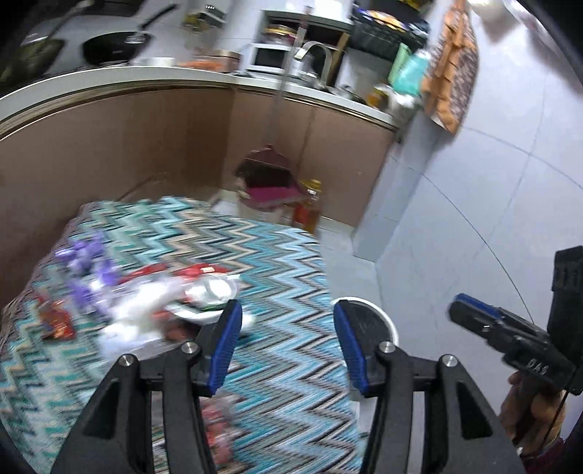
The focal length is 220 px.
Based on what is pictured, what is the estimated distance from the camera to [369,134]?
102.4 centimetres

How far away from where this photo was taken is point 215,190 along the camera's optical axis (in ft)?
4.226

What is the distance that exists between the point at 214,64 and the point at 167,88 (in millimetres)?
490

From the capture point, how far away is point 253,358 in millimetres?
253

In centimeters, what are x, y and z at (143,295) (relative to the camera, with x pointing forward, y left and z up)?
(19.3, 15.1, -5.2)

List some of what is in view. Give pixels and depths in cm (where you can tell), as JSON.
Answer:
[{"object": "purple wrapper", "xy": [87, 263]}, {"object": "zigzag cloth", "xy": [284, 255], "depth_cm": 41.6}, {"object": "red wrapper", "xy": [56, 321]}, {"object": "kitchen counter", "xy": [145, 78], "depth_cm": 39.6}]

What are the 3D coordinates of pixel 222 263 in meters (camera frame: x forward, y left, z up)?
(0.364, 0.112, -0.030)

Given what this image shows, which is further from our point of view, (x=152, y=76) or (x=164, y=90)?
(x=164, y=90)

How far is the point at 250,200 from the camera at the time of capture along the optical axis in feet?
3.114

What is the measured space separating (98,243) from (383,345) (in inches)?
18.54

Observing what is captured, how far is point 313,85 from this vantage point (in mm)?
1278

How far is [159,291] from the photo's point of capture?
212 millimetres

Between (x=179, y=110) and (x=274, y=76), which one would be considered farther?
(x=274, y=76)

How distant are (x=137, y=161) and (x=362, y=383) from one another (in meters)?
0.754

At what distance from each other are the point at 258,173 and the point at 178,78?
553 mm

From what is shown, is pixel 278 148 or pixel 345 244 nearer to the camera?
pixel 278 148

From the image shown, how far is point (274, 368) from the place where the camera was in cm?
24.8

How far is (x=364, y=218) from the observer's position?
1.277 meters
